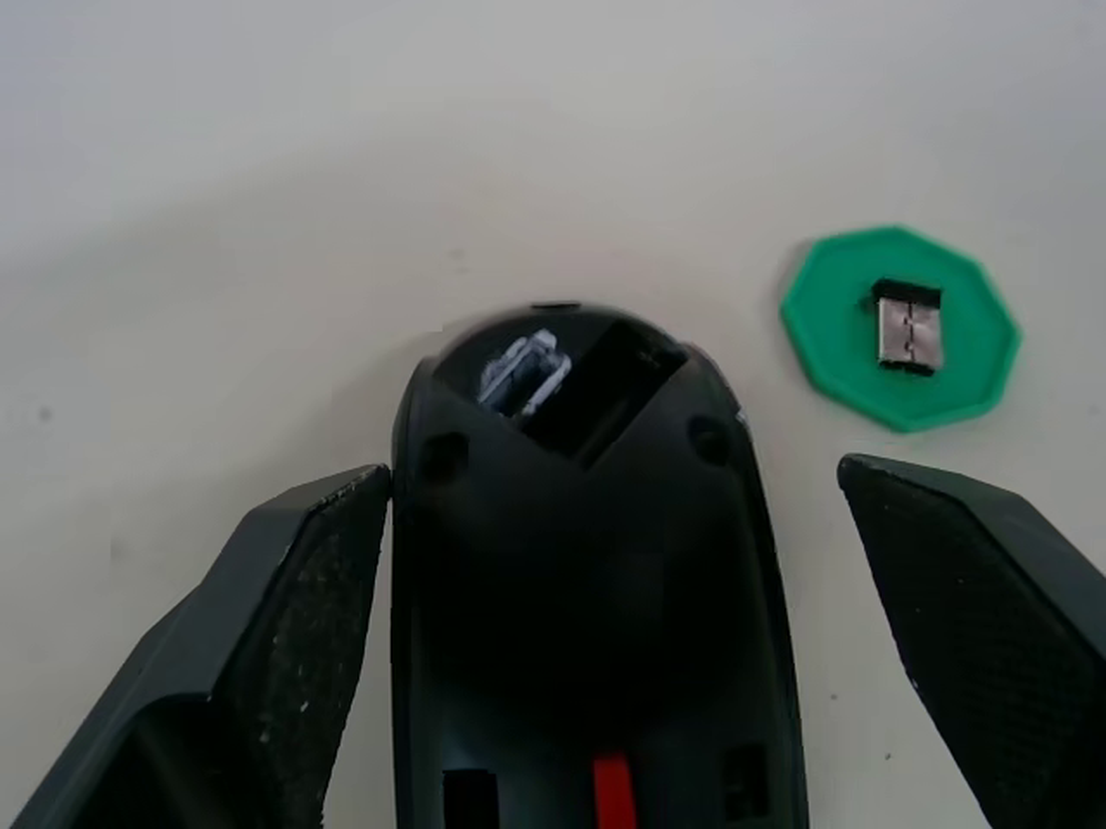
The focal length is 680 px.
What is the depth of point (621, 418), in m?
0.101
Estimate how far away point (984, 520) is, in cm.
6.9
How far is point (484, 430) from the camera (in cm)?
9.9
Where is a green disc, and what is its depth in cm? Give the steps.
Location: (826, 310)
Opposite edges: (798, 276), (1006, 380)
Apparent size = √((1006 - 798)² + (380 - 276)²) = 233 px
Real size ≈ 4.6 cm
Distance = focal length · real size / apparent size = 680 · 4.6 / 233 = 13.4 cm
